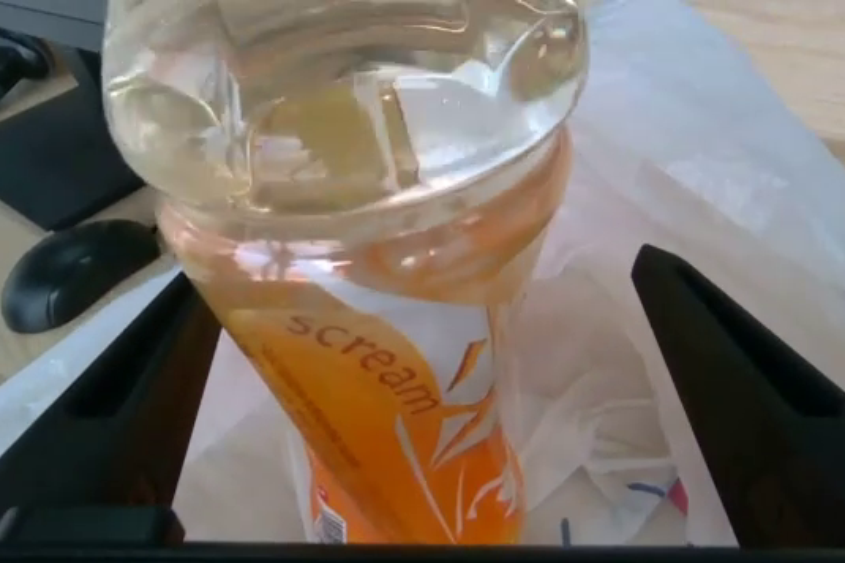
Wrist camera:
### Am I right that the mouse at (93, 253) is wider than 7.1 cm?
No.

